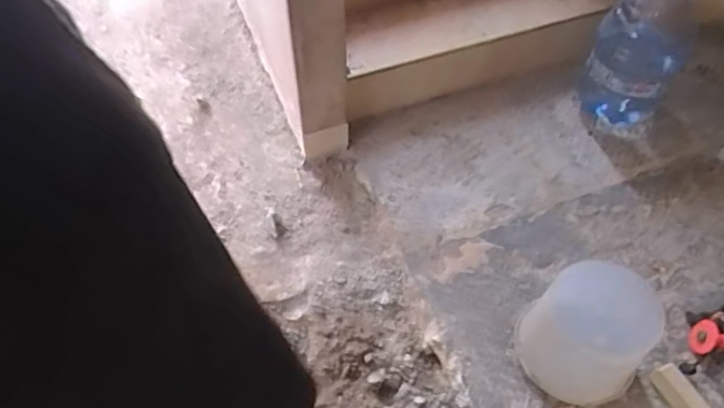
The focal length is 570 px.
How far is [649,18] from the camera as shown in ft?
5.53

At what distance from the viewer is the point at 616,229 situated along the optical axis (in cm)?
161.8

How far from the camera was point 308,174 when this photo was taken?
1.73 m

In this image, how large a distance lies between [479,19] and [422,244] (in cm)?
76.3

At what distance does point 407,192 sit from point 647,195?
2.272 ft

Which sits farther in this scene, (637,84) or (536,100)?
(536,100)

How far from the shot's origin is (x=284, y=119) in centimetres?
183.0

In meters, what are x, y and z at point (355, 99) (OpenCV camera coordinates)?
(-0.020, -0.325, 1.796)

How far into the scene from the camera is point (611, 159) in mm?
1799

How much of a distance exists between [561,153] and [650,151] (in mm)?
279

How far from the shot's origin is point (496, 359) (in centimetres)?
137.3

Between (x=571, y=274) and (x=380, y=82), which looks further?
(x=380, y=82)

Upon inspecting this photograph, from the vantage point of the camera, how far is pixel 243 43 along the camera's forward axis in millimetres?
2089

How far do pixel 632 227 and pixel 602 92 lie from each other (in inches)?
18.45

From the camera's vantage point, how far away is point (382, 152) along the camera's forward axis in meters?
1.76

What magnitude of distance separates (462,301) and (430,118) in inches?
25.05

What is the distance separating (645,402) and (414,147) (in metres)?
0.91

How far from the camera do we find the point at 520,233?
1.58 metres

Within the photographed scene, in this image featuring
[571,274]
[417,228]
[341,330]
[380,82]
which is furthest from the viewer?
[380,82]

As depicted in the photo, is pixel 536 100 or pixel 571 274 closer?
pixel 571 274

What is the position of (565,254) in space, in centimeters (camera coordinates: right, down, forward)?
(53.7, 13.4, 153.0)

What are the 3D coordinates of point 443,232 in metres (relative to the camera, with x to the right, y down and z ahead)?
(0.226, 0.081, 1.597)

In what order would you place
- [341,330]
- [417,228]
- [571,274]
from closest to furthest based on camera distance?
[571,274], [341,330], [417,228]
